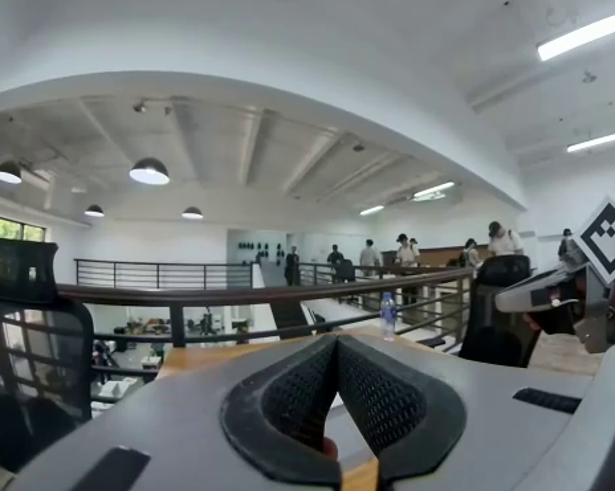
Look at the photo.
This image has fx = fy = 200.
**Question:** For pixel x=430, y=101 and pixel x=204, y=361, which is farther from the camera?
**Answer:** pixel x=430, y=101

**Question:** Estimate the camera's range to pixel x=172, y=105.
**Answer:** 2.50 metres

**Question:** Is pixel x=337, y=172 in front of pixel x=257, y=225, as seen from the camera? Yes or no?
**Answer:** yes

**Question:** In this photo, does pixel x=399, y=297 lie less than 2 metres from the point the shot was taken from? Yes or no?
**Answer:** no

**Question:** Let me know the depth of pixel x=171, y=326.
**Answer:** 0.84 metres

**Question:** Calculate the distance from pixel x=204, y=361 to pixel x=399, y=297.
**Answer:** 3.19 metres

